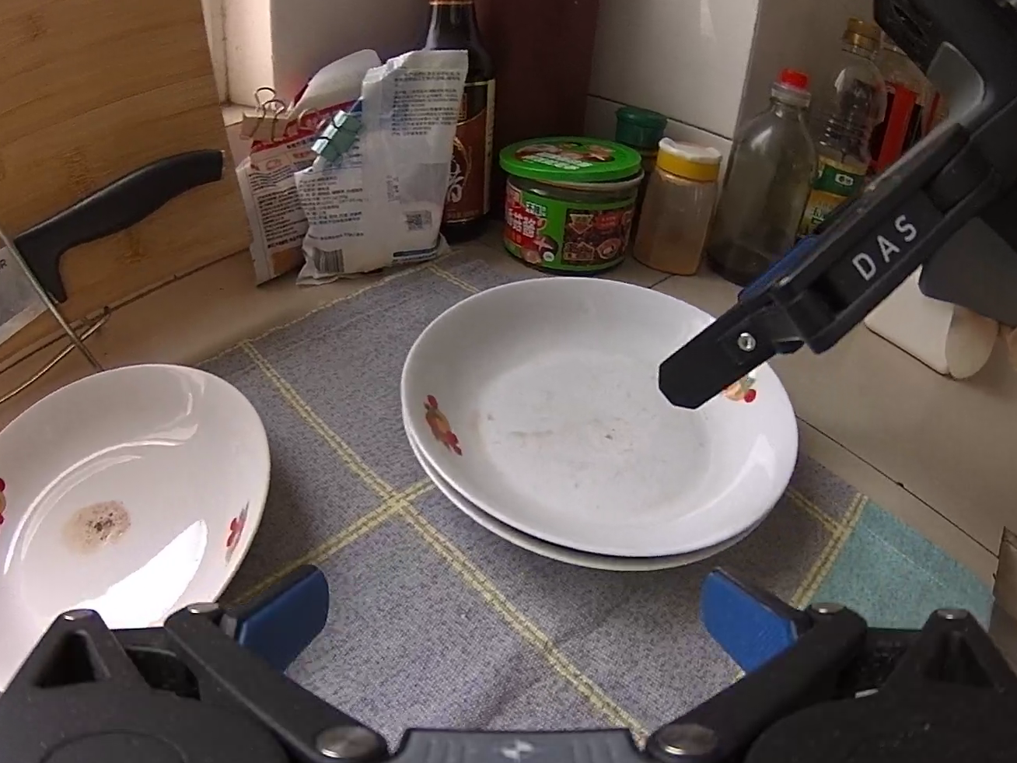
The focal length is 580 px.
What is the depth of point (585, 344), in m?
0.318
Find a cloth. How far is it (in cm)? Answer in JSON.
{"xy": [452, 625], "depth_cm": 20.7}
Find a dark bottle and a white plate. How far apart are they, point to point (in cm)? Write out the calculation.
Dark bottle: pixel (452, 22), depth ≈ 32.4 cm
White plate: pixel (533, 400), depth ≈ 29.5 cm
Offset in the image plane ≈ 27.0 cm
Depth offset = 32.4 - 29.5 = 2.9 cm
Distance = √(offset in the image plane² + depth offset²) = √(27.0² + 2.9²) = 27.2 cm
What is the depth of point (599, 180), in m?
0.355
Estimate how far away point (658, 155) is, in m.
0.382
